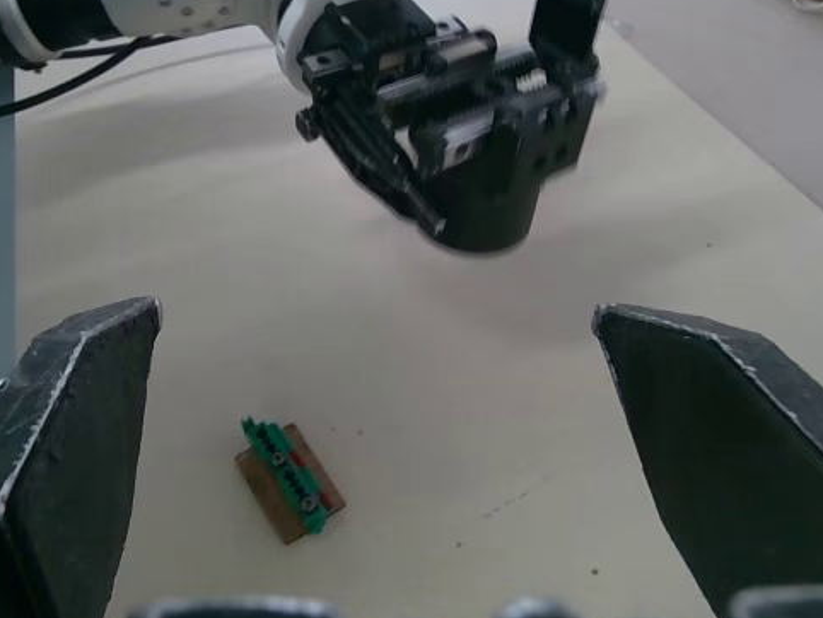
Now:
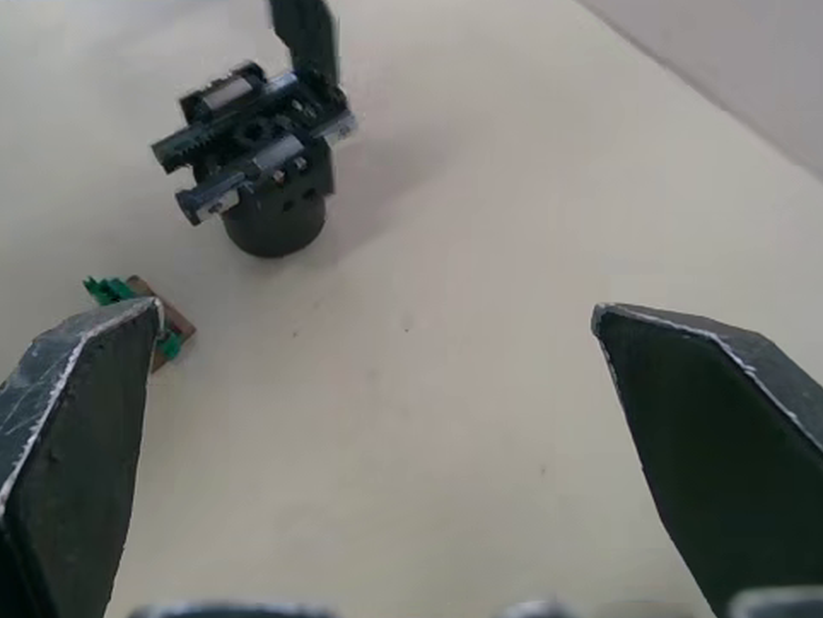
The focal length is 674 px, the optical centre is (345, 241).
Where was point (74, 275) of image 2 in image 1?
[229, 409]
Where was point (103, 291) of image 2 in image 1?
[259, 435]
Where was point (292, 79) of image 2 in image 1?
moved
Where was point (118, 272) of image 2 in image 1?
[277, 417]
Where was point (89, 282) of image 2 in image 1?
[247, 423]
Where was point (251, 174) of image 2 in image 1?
moved
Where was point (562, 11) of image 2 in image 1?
[819, 239]
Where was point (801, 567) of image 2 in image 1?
on the gripper
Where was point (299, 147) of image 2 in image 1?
moved
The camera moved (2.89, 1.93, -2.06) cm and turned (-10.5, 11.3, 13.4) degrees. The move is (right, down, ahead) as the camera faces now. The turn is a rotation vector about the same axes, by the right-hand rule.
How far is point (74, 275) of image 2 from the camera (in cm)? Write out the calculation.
Same point in image 1: (229, 409)
Lens distortion: small
Without the rotation = (229, 409) rotated by (10.5, -11.3, -13.4) degrees = (122, 326)
Parallax in y = 326 - 275 = 51 px
Pixels from centre = 326 - 241 = 85 px
Depth = (focal length * move down - pixels from centre * move ahead) / parallax = (674 * 1.93 - 85 * (-2.06)) / 51 = (1300.82 - (-175.1)) / 51 = 1475.92 / 51 = 28.9 cm
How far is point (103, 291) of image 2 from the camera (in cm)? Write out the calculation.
Same point in image 1: (259, 435)
Lens distortion: small
Without the rotation = (259, 435) rotated by (10.5, -11.3, -13.4) degrees = (160, 342)
Parallax in x = 160 - 103 = 57 px
Pixels from centre = 160 - 345 = -185 px
Depth = (focal length * move right - pixels from centre * move ahead) / parallax = (674 * 2.89 - (-185) * (-2.06)) / 57 = (1947.86 - 381.1) / 57 = 1566.76 / 57 = 27.5 cm
